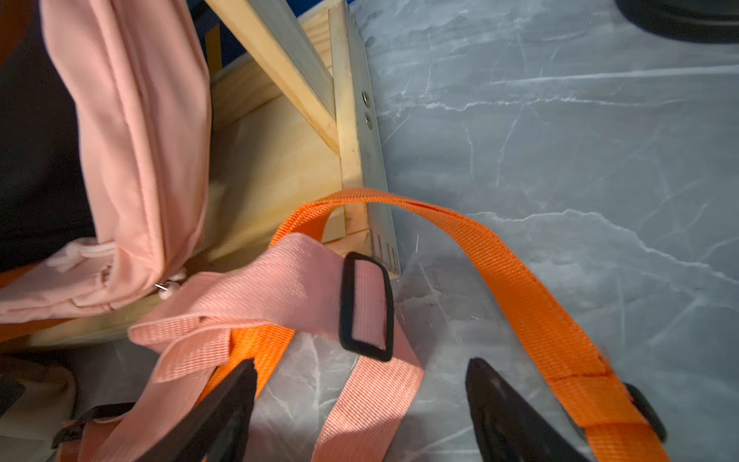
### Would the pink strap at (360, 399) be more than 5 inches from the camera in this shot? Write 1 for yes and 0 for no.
1

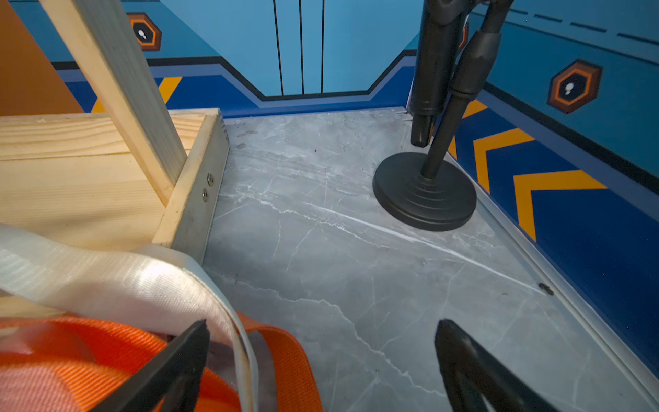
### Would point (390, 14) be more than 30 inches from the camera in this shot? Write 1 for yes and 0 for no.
0

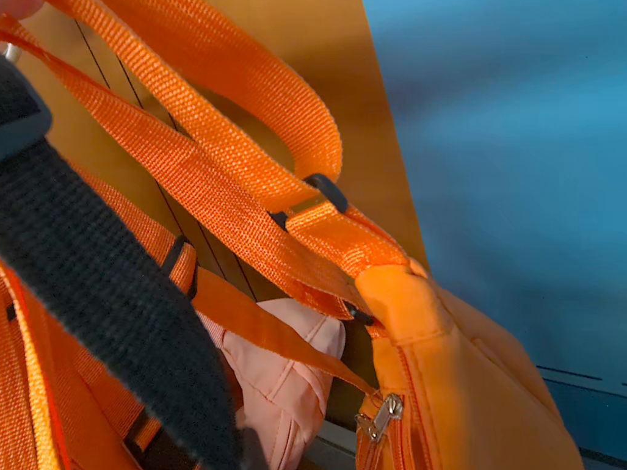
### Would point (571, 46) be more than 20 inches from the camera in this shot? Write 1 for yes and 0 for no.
0

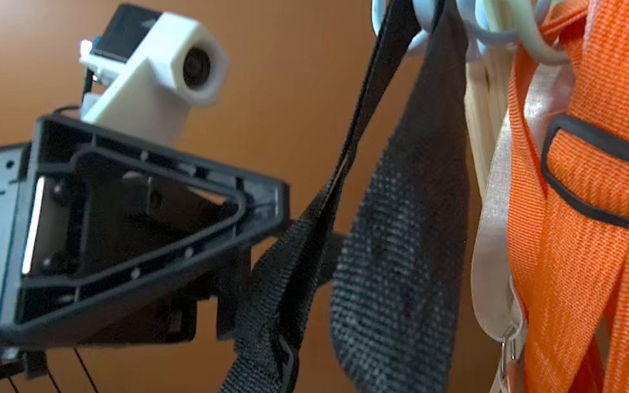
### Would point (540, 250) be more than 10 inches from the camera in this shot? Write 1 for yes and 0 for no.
0

